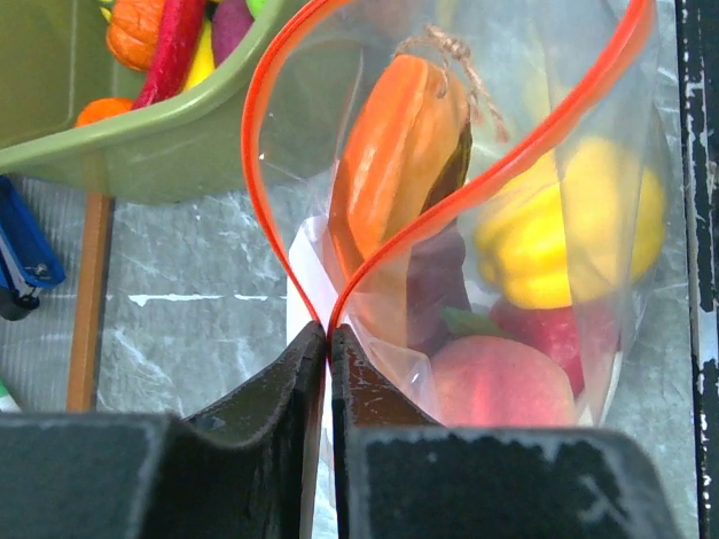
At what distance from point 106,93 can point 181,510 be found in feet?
1.609

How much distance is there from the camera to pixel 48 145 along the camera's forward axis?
257 millimetres

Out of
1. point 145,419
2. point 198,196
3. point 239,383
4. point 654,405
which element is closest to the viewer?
point 145,419

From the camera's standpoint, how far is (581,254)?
0.225 m

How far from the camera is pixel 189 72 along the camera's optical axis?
0.371m

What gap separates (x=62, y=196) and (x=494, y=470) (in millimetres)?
530

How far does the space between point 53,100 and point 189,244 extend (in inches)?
6.23

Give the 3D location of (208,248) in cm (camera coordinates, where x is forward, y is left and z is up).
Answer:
(41.9, 12.9, 1.8)

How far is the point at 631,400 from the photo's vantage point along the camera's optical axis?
11.81 inches

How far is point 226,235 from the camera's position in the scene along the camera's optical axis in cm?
41.4

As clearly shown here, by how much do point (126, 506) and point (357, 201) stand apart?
12.5cm

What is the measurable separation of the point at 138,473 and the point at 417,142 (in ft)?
0.438

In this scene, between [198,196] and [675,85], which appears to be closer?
[675,85]

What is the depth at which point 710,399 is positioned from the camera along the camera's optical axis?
11.24 inches

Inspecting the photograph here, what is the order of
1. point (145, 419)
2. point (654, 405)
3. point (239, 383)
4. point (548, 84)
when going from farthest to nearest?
1. point (239, 383)
2. point (548, 84)
3. point (654, 405)
4. point (145, 419)

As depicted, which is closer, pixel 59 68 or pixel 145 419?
pixel 145 419

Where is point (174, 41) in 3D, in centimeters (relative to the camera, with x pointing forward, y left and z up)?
(35.4, 13.3, 16.5)

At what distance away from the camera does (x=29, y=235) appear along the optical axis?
1.485 ft

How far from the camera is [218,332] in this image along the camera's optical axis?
404 mm

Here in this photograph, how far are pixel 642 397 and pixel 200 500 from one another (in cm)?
32.2

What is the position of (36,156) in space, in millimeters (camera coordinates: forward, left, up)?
(263, 176, 61)

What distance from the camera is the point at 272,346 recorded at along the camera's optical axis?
1.266 feet

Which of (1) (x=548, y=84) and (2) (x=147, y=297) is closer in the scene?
(1) (x=548, y=84)
